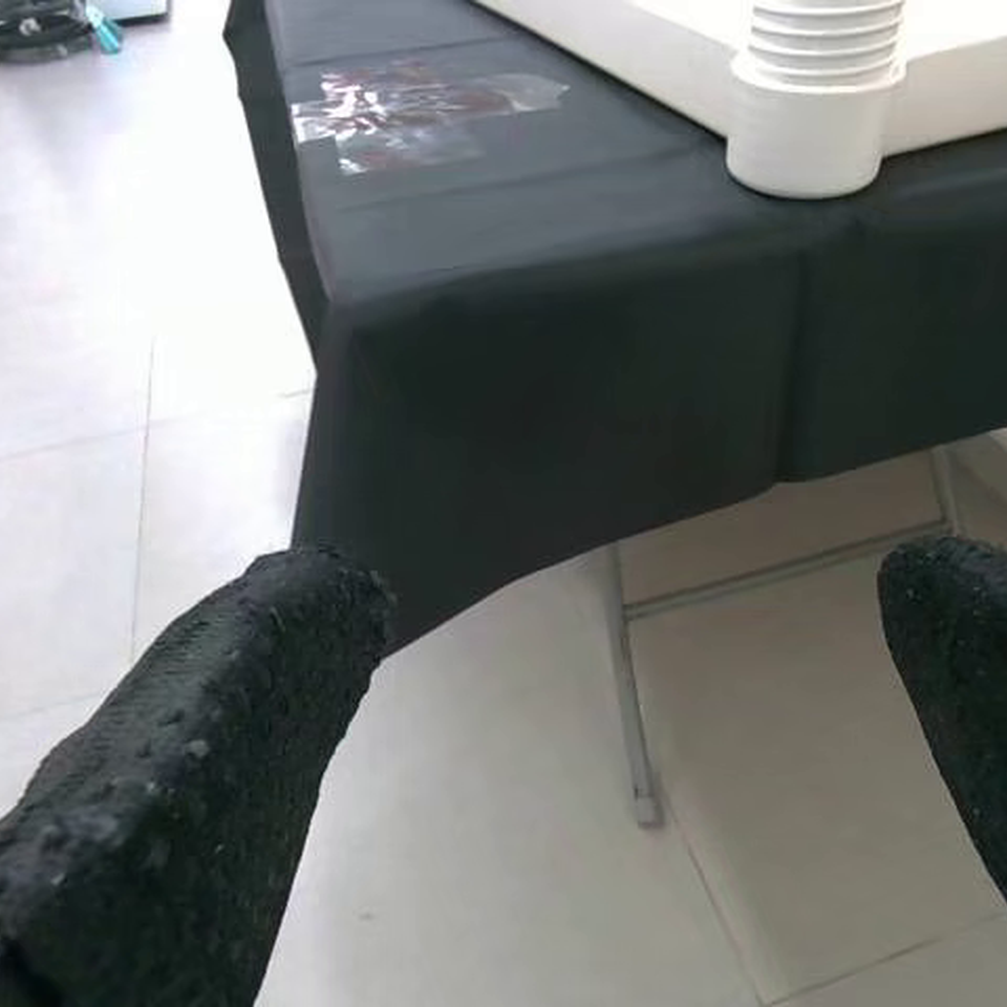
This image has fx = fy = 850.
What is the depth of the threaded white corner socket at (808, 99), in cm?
27.6
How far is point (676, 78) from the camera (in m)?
0.350
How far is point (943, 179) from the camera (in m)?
0.292
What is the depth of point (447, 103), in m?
0.383
